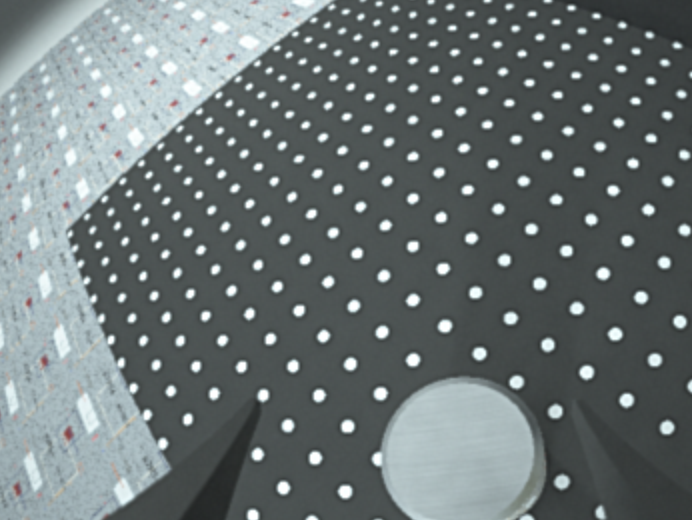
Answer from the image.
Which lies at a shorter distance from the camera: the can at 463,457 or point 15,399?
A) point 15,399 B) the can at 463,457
B)
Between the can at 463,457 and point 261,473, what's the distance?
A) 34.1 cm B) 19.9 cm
B)
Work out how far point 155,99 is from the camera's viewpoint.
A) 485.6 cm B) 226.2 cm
B)
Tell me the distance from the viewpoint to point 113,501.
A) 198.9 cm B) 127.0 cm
B)
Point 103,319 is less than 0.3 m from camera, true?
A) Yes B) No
B)
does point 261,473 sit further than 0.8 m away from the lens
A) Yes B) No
B)
